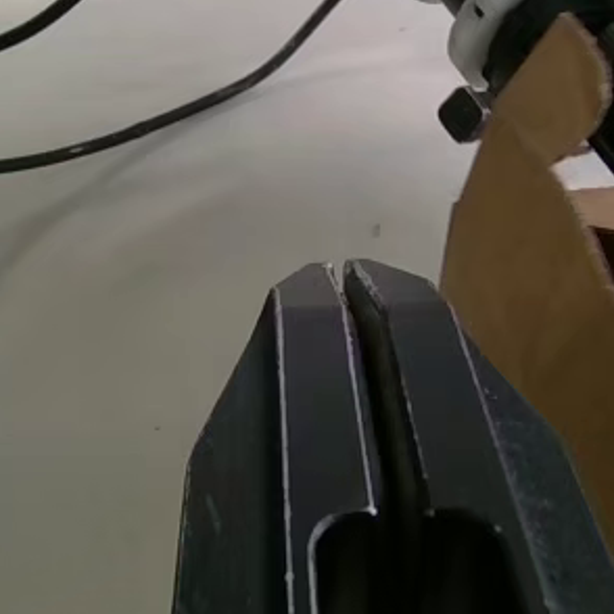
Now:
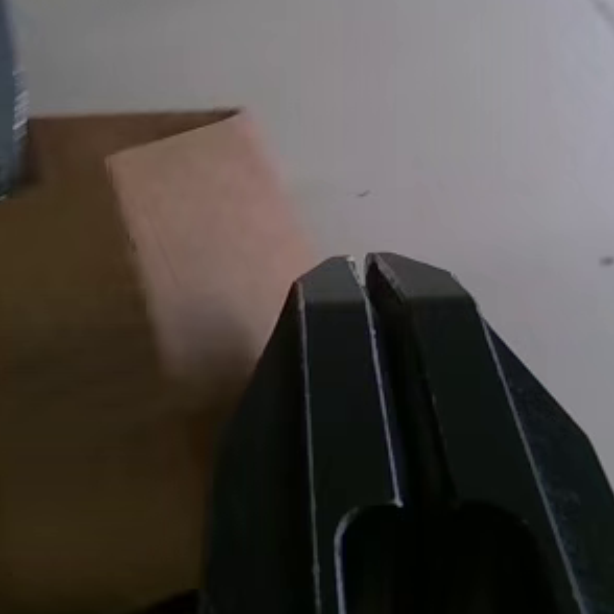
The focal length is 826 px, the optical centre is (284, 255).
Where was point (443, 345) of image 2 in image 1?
on the gripper
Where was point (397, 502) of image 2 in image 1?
on the gripper
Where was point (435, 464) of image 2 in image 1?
on the gripper
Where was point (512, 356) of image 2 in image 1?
on the gripper
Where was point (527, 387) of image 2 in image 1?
on the gripper
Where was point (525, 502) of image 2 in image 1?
on the gripper
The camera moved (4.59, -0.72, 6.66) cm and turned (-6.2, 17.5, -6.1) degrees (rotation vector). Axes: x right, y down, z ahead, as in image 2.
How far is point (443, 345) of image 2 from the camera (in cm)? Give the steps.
Match in image 1: it moves with the camera, so can't triangulate
Depth by eye ≈ 7.2 cm
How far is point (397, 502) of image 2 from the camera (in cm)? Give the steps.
Match in image 1: it moves with the camera, so can't triangulate
Depth by eye ≈ 6.0 cm
